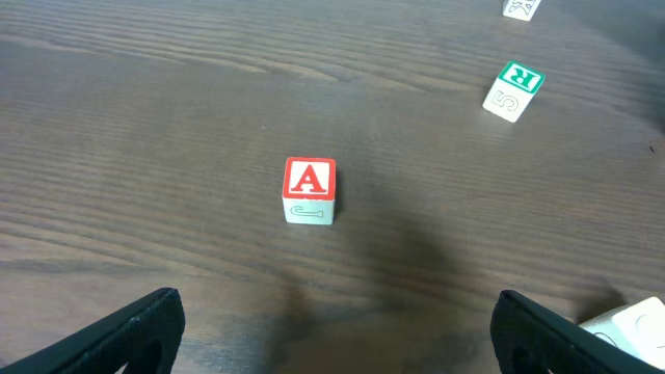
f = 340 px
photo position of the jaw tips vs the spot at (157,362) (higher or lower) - Higher
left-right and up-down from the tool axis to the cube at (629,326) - Right by 14 centimeters, down by 6 centimeters
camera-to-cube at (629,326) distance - 16 centimeters
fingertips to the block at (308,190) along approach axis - 10 centimeters
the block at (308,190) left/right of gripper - Left
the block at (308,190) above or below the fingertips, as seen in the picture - Above
